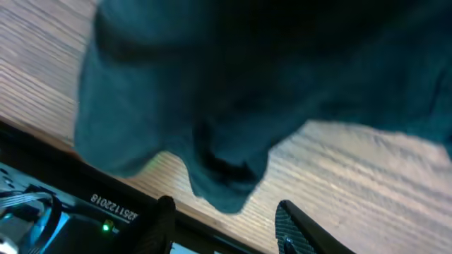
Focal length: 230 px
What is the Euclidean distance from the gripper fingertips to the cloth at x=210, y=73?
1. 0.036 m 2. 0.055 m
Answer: 2.
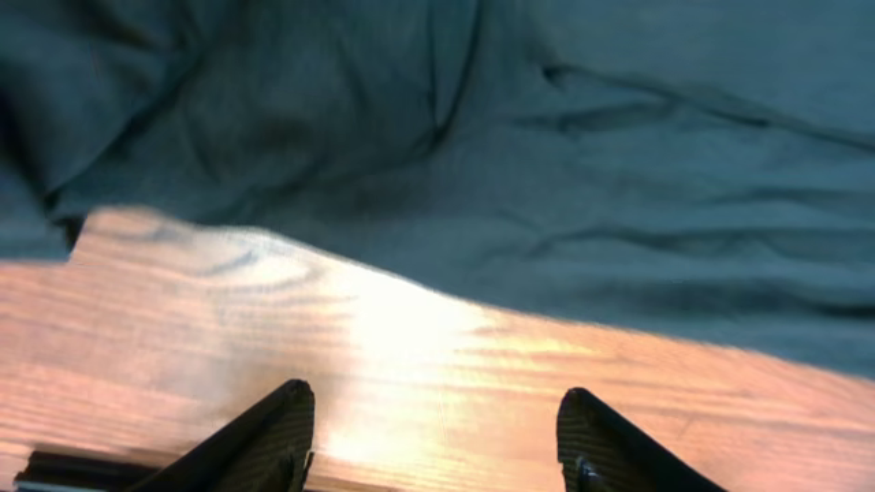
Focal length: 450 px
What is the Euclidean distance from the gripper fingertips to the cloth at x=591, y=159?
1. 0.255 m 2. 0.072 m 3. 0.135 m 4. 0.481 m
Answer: 3.
